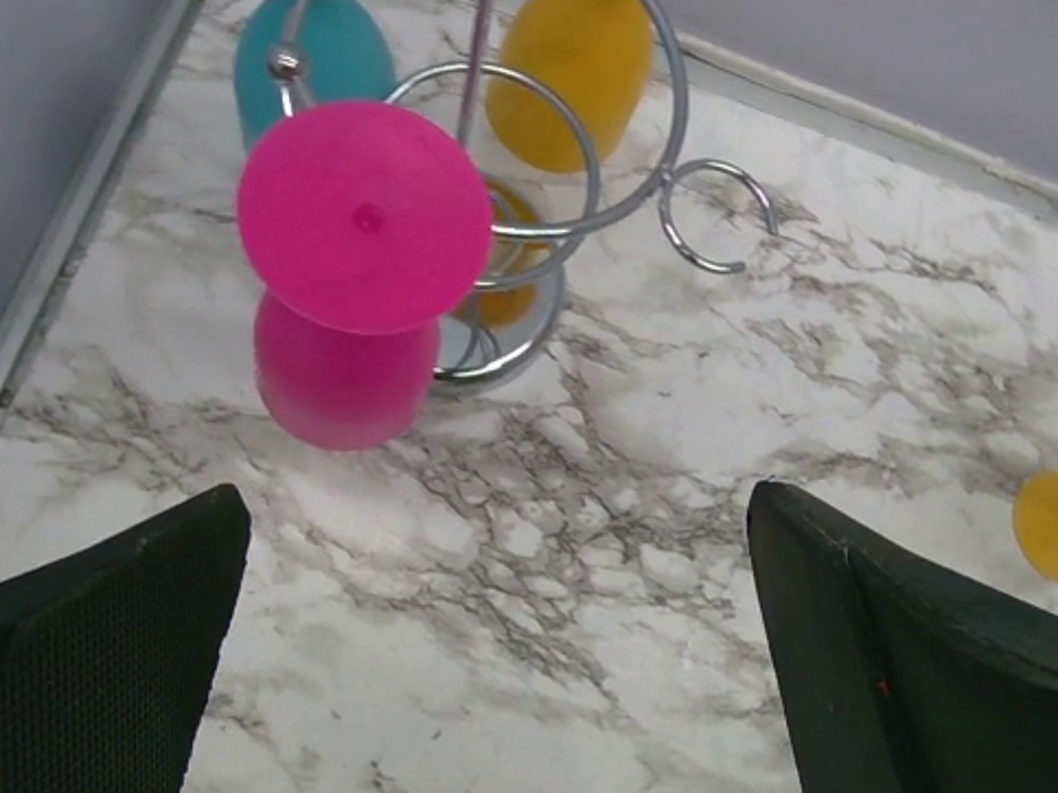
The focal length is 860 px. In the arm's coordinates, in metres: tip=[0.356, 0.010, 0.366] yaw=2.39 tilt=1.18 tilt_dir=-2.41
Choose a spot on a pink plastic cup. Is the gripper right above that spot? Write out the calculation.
Pink plastic cup: pixel (364, 213)
Where the gripper would land: (399, 607)
Offset right in the picture ≈ -0.026 m
Offset up in the picture ≈ 0.101 m
Picture right, in the arm's axes = (cos(yaw), sin(yaw)) = (cos(2.39), sin(2.39)) = (-0.731, 0.683)
Picture up, in the arm's axes = (-sin(yaw), cos(yaw)) = (-0.683, -0.731)
Move = offset right × picture right + offset up × picture up = -0.026 × (-0.731, 0.683) + 0.101 × (-0.683, -0.731) = (-0.050, -0.092) m
Goal = tip + move = (0.356, 0.010) + (-0.050, -0.092) = (0.306, -0.082) m
Length of the move = √((-0.050)² + (-0.092)²) = 0.105 m
Lined up (within 0.02 m)? 0.105 ≥ 0.02, so no
